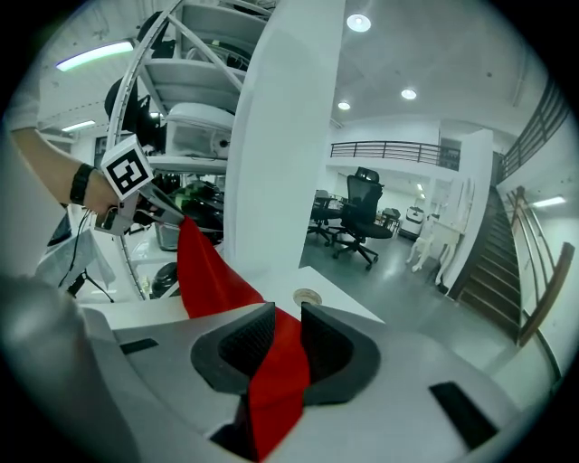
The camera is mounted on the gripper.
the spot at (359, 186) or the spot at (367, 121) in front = spot at (359, 186)
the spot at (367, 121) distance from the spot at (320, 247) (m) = 6.61
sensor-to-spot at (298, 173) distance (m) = 0.38
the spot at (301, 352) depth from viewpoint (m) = 0.16
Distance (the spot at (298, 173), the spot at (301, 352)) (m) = 0.42
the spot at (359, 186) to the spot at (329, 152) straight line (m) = 5.88
